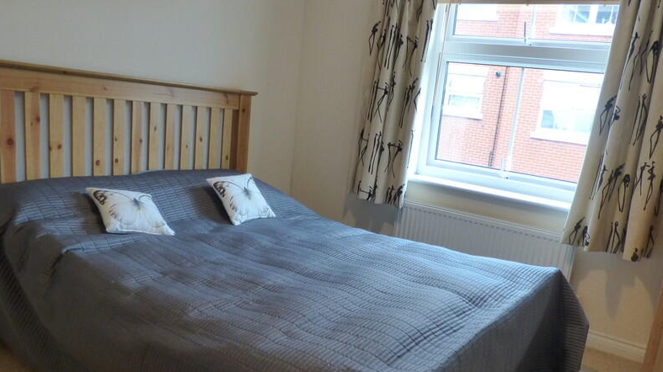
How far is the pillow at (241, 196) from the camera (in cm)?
268.4
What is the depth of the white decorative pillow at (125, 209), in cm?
219.9
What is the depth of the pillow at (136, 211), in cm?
219.9
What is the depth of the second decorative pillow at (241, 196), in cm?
268.4
